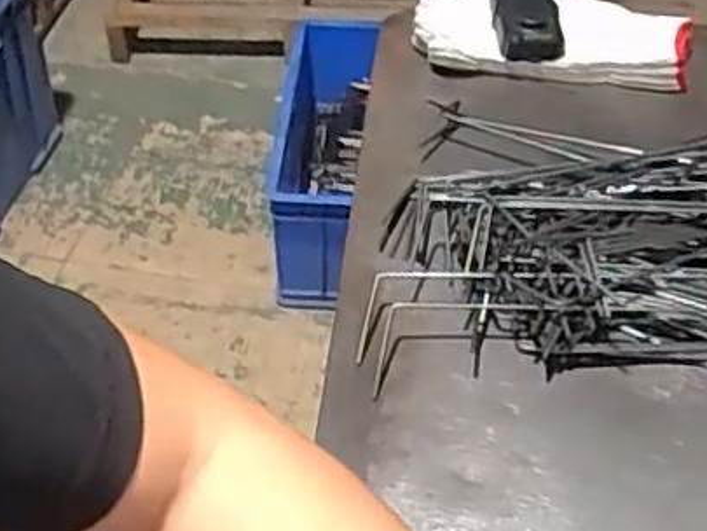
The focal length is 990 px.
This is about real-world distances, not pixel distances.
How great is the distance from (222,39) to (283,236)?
81.4 centimetres

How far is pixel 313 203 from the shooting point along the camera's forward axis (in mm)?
1471

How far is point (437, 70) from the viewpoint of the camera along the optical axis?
0.798 meters

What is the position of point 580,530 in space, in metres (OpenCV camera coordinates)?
(0.111, 0.129, 0.487)

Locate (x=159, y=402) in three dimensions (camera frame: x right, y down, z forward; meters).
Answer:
(-0.061, 0.043, 0.312)

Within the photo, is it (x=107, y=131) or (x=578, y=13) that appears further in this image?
(x=107, y=131)

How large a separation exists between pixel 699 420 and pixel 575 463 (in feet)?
0.249

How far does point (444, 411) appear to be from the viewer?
1.797 ft

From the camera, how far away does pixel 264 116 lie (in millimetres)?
2106

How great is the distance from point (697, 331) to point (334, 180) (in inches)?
48.42

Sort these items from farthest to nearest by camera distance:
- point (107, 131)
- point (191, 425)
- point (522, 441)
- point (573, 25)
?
point (107, 131)
point (573, 25)
point (522, 441)
point (191, 425)

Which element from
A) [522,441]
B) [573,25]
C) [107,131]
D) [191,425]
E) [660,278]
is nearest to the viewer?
[191,425]

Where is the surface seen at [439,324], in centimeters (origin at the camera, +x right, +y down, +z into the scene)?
(5.0, 3.4, 58.2)

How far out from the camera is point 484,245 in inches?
24.27

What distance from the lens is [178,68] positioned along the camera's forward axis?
2.159 metres

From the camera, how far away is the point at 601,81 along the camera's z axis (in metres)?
0.781

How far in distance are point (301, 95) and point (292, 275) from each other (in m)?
0.470

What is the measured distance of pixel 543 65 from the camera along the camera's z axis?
77.6cm

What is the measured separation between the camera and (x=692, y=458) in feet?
1.697

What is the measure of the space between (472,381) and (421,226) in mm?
118

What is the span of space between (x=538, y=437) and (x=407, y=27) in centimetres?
40.8

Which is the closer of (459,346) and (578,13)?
(459,346)

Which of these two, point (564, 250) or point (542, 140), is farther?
point (542, 140)
